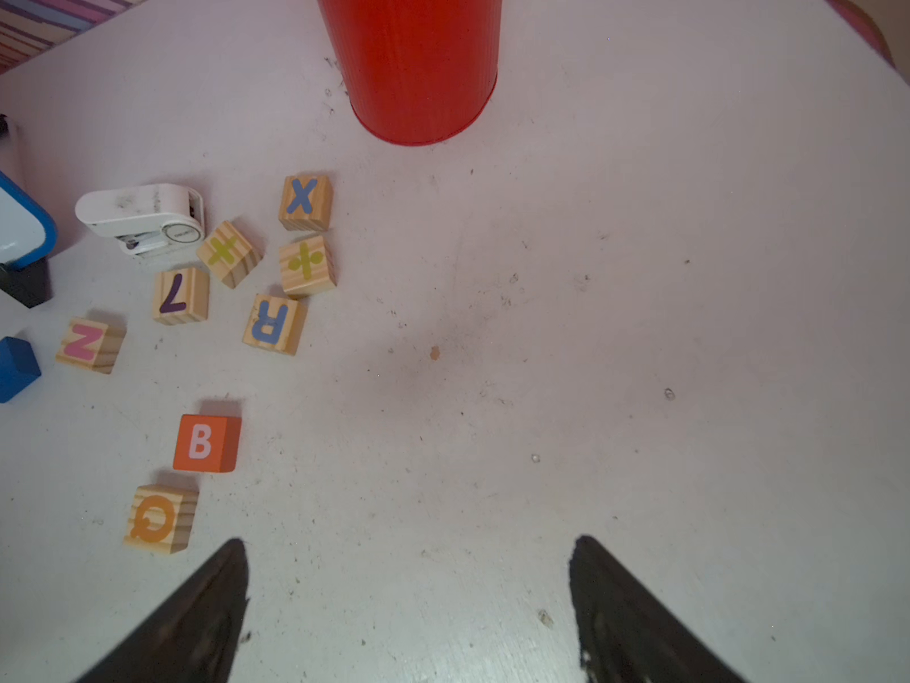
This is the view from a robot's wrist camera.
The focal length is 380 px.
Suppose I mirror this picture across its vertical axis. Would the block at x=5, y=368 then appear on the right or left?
Right

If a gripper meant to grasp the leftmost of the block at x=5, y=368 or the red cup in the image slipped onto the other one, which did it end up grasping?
The red cup

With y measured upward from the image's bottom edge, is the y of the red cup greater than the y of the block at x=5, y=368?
Yes

